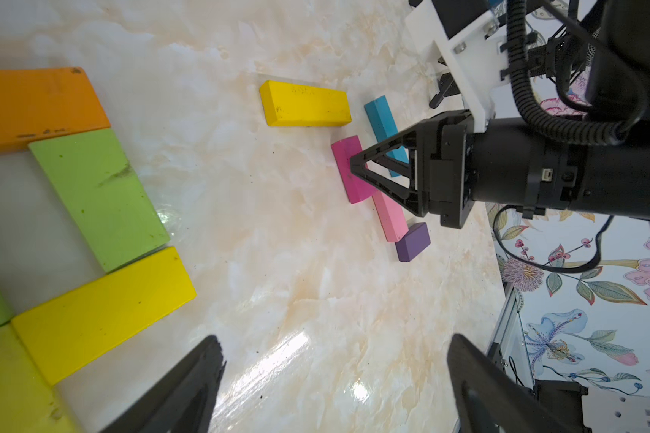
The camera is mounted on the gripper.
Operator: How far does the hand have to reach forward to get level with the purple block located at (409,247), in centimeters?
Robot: 18.7 cm
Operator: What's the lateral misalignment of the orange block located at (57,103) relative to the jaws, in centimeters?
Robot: left 12.5 cm
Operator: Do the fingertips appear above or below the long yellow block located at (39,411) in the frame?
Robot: above
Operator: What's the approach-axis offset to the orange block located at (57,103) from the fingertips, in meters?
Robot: 0.059 m
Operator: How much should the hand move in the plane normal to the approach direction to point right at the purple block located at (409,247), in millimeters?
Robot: right 87 mm, down 89 mm
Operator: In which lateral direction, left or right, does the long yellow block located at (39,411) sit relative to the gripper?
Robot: left
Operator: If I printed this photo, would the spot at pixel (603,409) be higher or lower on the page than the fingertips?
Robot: lower
